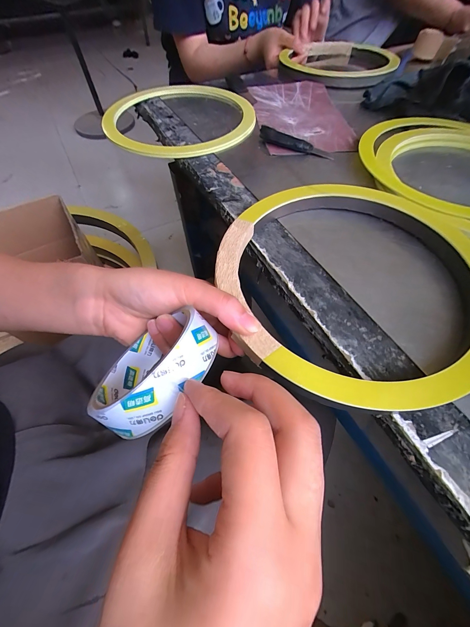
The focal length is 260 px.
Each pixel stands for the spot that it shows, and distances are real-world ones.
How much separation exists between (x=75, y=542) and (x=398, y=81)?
0.697 meters

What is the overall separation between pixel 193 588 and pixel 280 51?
30.08 inches

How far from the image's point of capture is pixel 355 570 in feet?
2.198

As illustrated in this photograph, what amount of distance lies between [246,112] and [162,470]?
480mm

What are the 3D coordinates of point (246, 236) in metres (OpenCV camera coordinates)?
(0.010, -0.071, 0.238)

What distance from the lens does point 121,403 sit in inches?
5.10

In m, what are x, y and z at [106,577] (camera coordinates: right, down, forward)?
(-0.117, 0.238, 0.232)

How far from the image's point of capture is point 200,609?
0.073 metres

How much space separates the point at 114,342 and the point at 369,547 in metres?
0.842

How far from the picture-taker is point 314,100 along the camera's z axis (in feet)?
1.397

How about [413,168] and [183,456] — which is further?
[413,168]

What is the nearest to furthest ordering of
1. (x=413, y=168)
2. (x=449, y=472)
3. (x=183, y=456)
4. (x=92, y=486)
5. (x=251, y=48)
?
(x=183, y=456) → (x=449, y=472) → (x=92, y=486) → (x=413, y=168) → (x=251, y=48)

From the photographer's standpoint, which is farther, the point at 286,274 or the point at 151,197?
the point at 151,197

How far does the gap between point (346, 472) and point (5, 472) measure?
82.0cm

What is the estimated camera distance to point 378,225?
270 mm

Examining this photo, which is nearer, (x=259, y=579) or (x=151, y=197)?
(x=259, y=579)

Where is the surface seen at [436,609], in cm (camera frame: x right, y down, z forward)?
(47.5, 69.9, 60.7)

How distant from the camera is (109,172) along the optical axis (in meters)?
1.767

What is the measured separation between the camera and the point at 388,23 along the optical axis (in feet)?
2.705

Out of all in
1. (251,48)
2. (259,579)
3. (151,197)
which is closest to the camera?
(259,579)

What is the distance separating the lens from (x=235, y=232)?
9.31 inches

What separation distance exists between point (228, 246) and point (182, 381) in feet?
0.440

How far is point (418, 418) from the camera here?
0.170 meters
